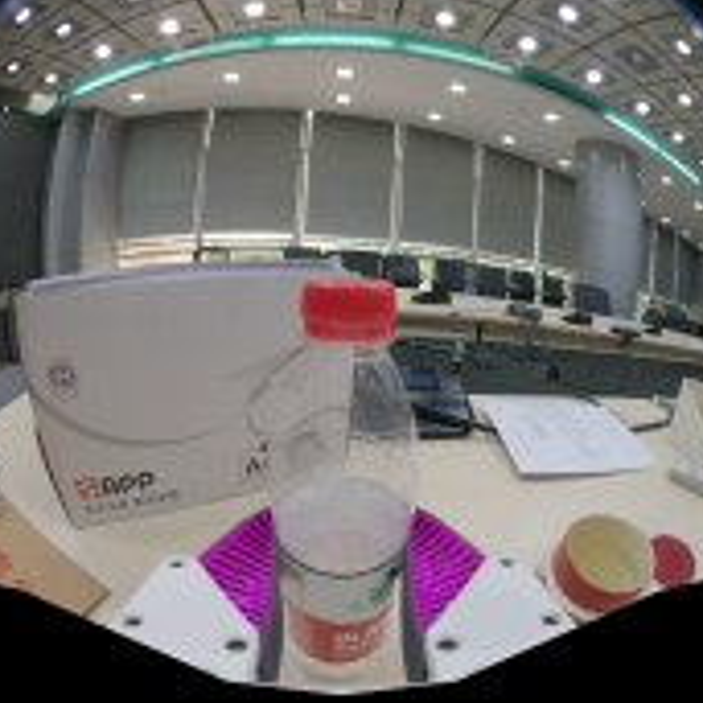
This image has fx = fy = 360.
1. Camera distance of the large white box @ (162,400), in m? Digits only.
0.253
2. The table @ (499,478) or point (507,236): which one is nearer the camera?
table @ (499,478)
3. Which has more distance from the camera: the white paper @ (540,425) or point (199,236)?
point (199,236)
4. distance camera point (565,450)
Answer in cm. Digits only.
42.8
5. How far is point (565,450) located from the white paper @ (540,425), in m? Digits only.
0.071
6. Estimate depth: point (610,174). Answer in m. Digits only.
3.211
